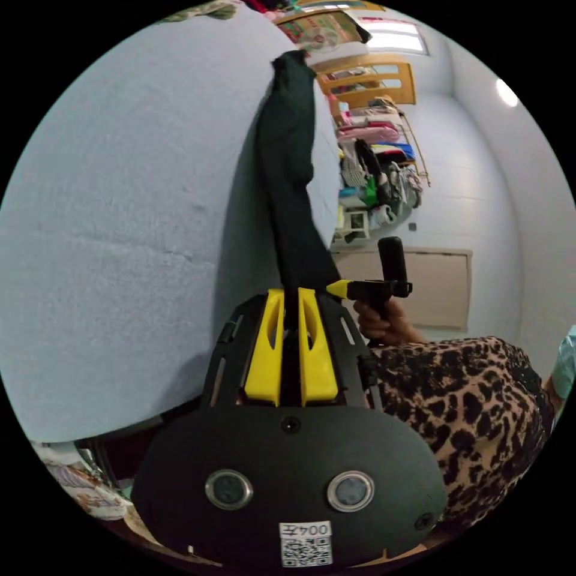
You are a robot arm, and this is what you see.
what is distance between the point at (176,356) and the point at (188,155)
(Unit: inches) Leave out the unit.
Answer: 13.2
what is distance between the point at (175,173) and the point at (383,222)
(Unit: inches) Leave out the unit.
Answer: 113.9
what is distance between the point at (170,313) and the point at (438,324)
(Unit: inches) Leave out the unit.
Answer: 136.7
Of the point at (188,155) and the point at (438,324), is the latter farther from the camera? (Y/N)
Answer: Y
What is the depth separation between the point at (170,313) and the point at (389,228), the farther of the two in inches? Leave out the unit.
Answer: 95.6
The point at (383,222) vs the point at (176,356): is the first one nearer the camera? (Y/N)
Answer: N
